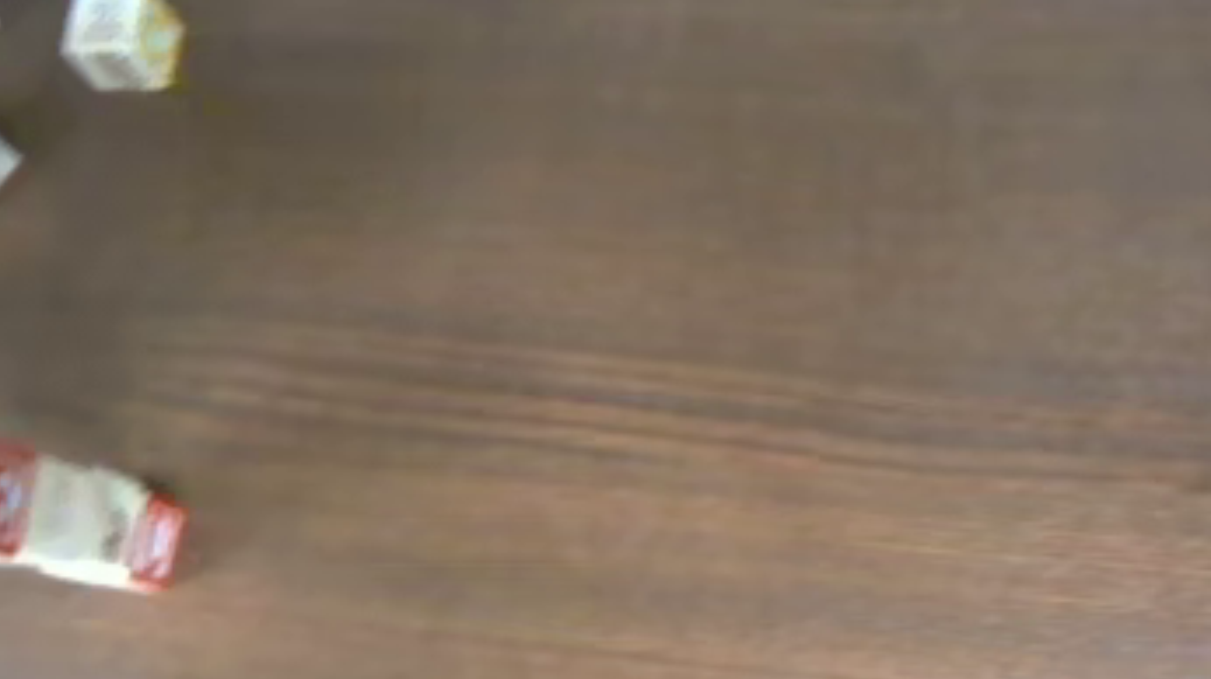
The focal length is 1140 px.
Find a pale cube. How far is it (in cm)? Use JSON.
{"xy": [124, 26], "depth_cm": 44.4}
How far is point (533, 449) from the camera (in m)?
0.403
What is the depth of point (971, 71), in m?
0.434
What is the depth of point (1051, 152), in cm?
41.9
